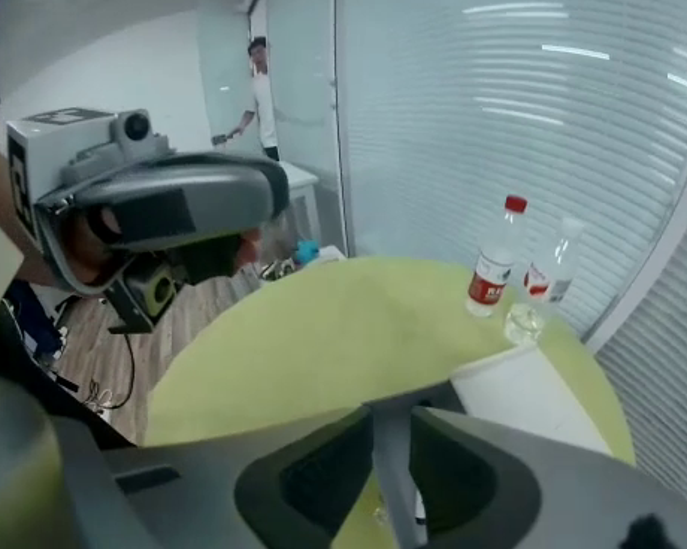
Input: What depth does the camera see the white lid at <536, 385> at?
Output: Approximately 0.188 m
Input: In this image, is pixel <271, 290> over 0.3 m away from the camera? Return a boolean.
Output: True
Input: depth from camera for pixel <466, 242>
Output: Approximately 0.591 m
Input: Which object lies further away from the lens, pixel <351, 176> or pixel <566, 202>?
Output: Pixel <351, 176>
Input: Any idea how far pixel <280, 111> is from the white lid at <536, 385>?
Output: Approximately 2.040 m
Input: Any idea how far pixel <566, 202> is from pixel <454, 97>?
Output: Approximately 0.371 m
Input: Which has the larger distance to the camera, pixel <454, 97> or pixel <423, 175>?
Output: Pixel <423, 175>
Input: Is pixel <280, 111> more than 0.7 m from where the picture was taken? Return a boolean.
Output: True
